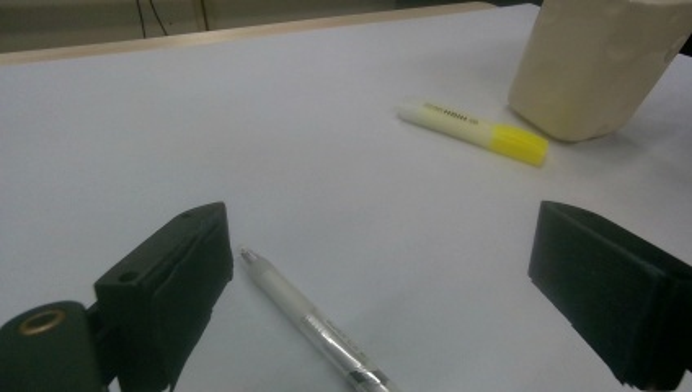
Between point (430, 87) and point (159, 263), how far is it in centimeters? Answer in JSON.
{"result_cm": 33.1}

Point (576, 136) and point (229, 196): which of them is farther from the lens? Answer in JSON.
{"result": "point (576, 136)"}

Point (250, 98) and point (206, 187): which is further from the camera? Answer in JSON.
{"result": "point (250, 98)"}

